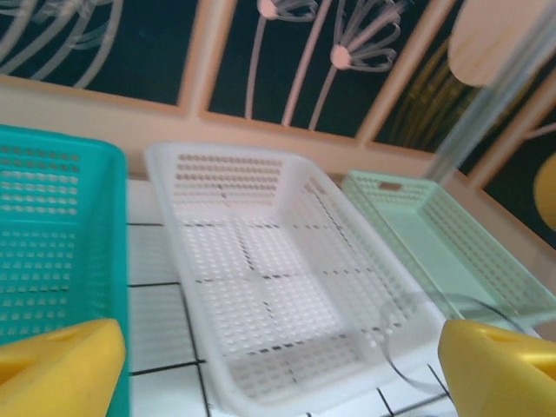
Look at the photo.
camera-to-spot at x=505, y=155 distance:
71 cm.
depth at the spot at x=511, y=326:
48 cm.
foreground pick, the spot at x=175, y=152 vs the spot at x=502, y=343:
The spot at x=502, y=343.
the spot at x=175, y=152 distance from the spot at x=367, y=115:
39 cm.
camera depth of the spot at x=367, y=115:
66 cm.
